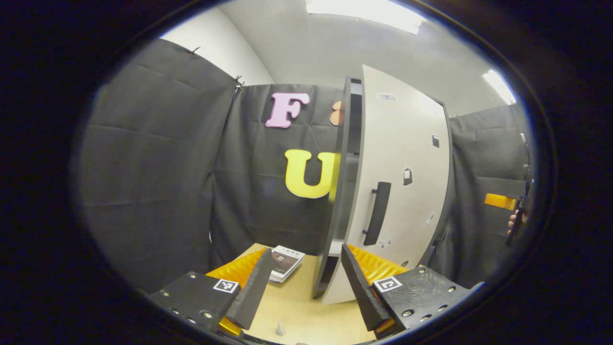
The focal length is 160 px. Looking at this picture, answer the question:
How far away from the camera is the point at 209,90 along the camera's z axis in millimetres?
847

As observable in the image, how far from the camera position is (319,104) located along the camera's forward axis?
104.3 centimetres

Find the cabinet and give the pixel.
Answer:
[335, 191]

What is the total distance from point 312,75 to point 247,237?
3260 mm

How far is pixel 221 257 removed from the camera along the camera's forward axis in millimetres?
969

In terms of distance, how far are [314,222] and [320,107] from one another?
922 mm

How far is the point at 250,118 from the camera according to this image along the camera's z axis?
1048mm

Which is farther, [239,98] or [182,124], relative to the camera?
[239,98]

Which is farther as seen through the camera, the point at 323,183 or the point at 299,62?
the point at 299,62

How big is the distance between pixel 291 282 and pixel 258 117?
4.049 feet

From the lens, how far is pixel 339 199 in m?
0.418

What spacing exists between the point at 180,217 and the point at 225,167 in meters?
0.518

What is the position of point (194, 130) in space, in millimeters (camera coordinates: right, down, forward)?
(-754, -340, 798)

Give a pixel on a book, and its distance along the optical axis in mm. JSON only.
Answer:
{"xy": [286, 262], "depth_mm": 628}

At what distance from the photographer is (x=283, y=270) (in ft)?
1.850

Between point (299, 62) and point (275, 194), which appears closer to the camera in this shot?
point (275, 194)

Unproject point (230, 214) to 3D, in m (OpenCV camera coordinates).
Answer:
(-0.535, 0.325, 0.963)

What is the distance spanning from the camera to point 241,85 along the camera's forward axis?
3.687ft

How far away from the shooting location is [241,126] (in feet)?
3.386
